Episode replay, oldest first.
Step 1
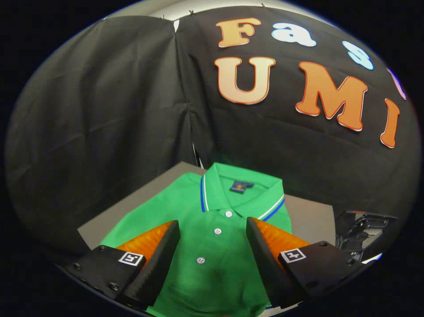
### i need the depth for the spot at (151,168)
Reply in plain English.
Depth: 33.6 inches.

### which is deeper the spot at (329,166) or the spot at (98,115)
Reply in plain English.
The spot at (329,166) is the more distant one.

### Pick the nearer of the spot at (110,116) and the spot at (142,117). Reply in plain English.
The spot at (110,116), it seems.

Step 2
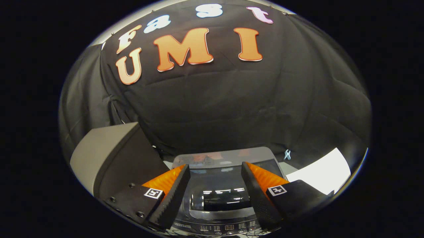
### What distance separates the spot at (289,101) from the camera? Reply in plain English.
Estimated at 28.0 inches.

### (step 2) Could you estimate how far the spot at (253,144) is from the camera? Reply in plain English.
Depth: 39.0 inches.

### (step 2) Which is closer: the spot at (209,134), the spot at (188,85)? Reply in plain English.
The spot at (188,85) sits closer.

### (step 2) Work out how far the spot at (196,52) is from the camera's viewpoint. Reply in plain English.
About 21.1 inches.

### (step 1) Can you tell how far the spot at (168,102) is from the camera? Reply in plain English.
That's 31.5 inches.

